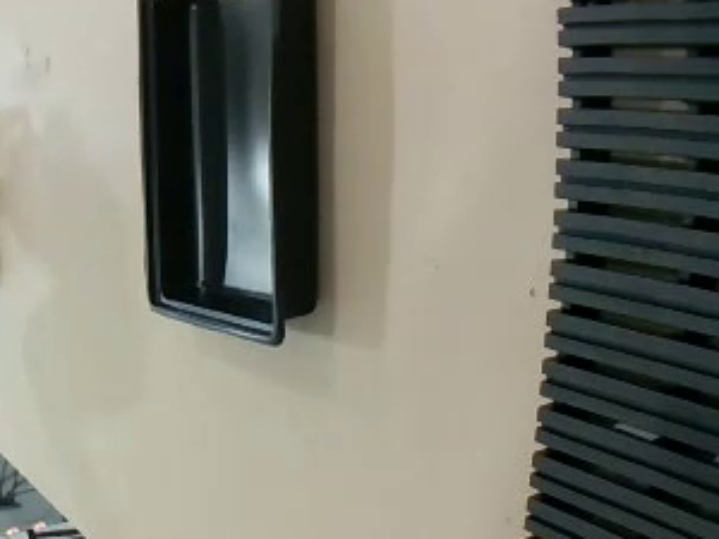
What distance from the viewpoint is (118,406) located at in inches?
23.98

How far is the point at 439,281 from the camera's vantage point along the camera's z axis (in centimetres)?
34.5

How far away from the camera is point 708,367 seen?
0.232 meters

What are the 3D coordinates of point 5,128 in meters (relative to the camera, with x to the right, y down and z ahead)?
(-0.331, -0.143, 0.775)

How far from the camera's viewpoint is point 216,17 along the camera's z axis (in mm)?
456

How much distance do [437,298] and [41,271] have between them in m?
0.480

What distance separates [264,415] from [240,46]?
19.5 cm

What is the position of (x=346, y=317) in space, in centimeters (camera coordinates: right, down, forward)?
(-0.6, 2.2, 39.4)

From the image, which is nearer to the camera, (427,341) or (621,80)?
(621,80)

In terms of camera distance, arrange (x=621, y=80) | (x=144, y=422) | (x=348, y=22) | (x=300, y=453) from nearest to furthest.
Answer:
1. (x=621, y=80)
2. (x=348, y=22)
3. (x=300, y=453)
4. (x=144, y=422)

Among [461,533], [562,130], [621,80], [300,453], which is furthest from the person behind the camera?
[300,453]

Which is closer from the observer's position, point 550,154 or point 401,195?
point 550,154

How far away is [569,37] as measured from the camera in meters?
0.261

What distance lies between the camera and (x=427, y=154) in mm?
345

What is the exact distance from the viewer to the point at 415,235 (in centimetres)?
35.3

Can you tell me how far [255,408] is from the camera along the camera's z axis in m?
0.460

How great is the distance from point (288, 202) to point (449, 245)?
8.1 centimetres

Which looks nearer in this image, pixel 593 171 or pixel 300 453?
pixel 593 171

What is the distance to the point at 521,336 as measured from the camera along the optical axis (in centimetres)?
31.4

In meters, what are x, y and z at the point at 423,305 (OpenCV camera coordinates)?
(0.026, 0.014, 0.353)

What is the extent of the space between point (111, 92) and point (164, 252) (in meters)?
0.163

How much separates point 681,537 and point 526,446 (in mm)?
83

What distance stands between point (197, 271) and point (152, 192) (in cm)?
5.2
